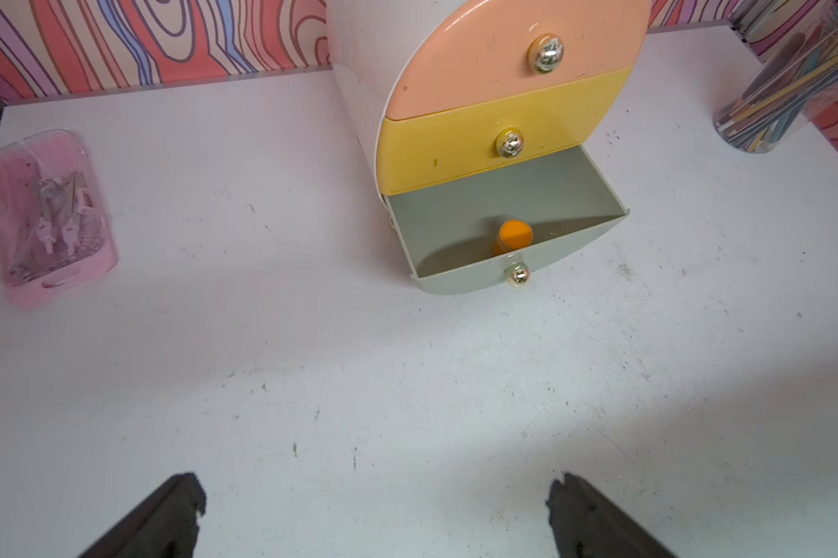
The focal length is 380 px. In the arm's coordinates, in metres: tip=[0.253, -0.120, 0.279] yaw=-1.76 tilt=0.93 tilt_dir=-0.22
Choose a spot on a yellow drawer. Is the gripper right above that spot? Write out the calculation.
Yellow drawer: pixel (436, 148)
Going straight down, the gripper lands at: (359, 488)
Gap right in the image ≈ 0.057 m
Gap up in the image ≈ 0.230 m
Image right, in the arm's axes = (cos(yaw), sin(yaw)) = (cos(-1.76), sin(-1.76)) = (-0.188, -0.982)
Image up, in the arm's axes = (-sin(yaw), cos(yaw)) = (0.982, -0.188)
Move = gap right × image right + gap up × image up = 0.057 × (-0.188, -0.982) + 0.230 × (0.982, -0.188) = (0.215, -0.099) m
Target = tip + move = (0.253, -0.120) + (0.215, -0.099) = (0.468, -0.219) m
Length of the move = √(0.215² + (-0.099)²) = 0.237 m
Lined up (within 0.02 m)? 0.237 ≥ 0.02, so no
